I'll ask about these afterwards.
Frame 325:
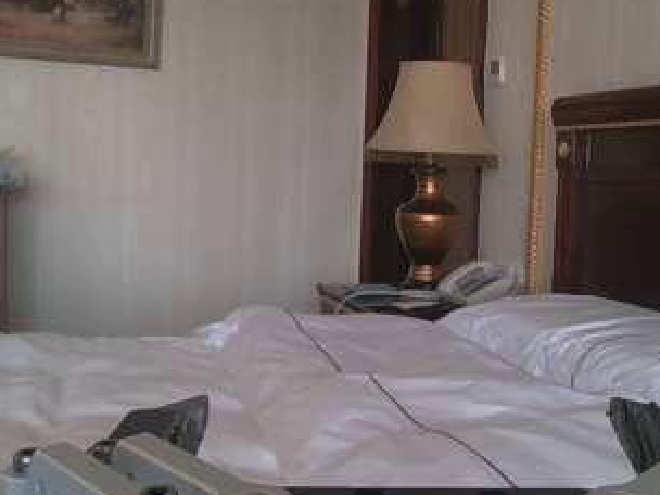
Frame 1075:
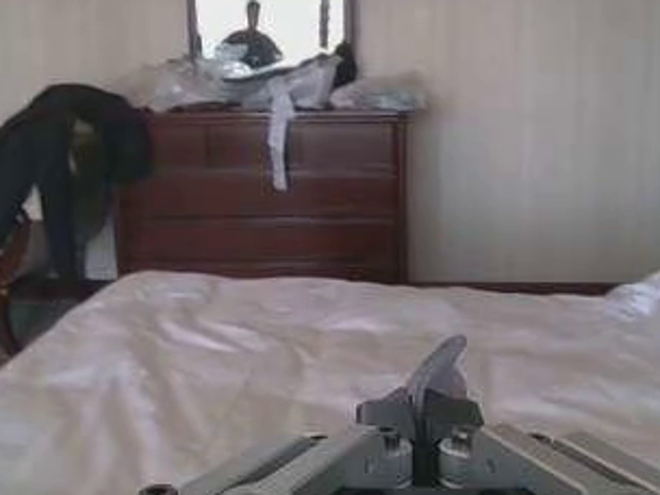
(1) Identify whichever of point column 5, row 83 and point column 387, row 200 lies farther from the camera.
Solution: point column 5, row 83
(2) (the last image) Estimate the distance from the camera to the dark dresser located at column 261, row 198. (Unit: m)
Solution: 3.32
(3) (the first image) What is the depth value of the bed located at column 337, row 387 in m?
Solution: 1.19
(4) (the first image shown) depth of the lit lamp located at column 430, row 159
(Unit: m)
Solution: 2.71
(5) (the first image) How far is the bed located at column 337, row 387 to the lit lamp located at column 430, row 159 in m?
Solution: 1.62
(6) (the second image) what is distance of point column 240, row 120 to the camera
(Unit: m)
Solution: 3.26
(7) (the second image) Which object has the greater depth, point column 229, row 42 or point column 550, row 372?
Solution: point column 229, row 42
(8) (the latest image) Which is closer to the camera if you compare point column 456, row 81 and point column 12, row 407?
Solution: point column 12, row 407
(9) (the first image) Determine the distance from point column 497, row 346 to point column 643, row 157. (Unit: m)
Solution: 0.60
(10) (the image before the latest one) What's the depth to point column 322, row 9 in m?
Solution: 3.95
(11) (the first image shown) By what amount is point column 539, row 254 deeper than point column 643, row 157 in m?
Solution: 0.55
